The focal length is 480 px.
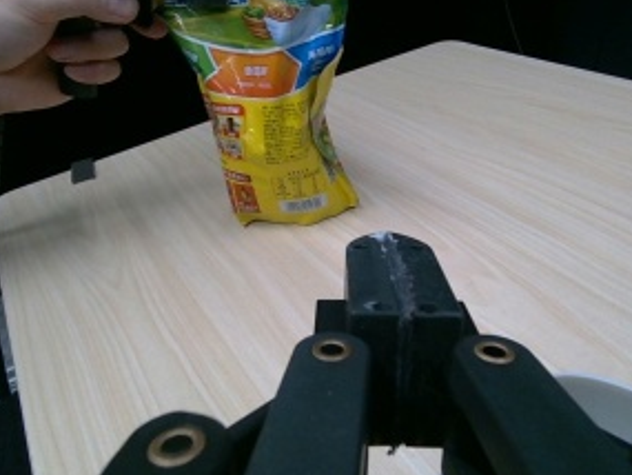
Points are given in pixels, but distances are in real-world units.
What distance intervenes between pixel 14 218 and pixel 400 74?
17.41 inches

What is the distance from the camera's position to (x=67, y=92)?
34.5 cm

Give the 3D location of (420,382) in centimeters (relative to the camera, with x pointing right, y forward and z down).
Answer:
(1.7, 7.6, 2.3)

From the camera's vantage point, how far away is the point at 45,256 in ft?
1.230

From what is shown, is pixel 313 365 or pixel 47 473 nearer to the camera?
pixel 313 365

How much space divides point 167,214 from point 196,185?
1.77 inches

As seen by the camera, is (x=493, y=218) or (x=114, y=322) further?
(x=493, y=218)

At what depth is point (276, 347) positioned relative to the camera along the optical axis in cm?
26.9

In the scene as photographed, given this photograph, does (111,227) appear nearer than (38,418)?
No

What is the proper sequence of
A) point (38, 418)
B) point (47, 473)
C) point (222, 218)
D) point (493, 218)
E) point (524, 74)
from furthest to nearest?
point (524, 74)
point (222, 218)
point (493, 218)
point (38, 418)
point (47, 473)

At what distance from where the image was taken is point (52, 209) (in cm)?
43.3

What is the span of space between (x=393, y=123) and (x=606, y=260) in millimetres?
255

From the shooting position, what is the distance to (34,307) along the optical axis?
32.7cm

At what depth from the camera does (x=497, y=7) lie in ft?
4.393

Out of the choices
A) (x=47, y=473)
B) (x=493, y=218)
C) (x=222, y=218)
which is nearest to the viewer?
(x=47, y=473)

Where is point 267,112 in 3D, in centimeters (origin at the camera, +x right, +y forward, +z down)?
(-3.0, 30.5, -7.9)

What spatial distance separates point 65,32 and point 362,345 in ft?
1.095

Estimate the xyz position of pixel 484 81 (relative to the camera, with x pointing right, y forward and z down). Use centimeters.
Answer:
(19.3, 54.0, -17.9)

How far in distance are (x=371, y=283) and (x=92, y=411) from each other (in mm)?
224

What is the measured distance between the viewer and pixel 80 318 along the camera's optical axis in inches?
12.29

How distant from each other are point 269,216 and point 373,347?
0.926ft

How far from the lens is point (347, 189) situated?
35.9cm

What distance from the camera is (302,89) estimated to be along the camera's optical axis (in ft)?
0.986
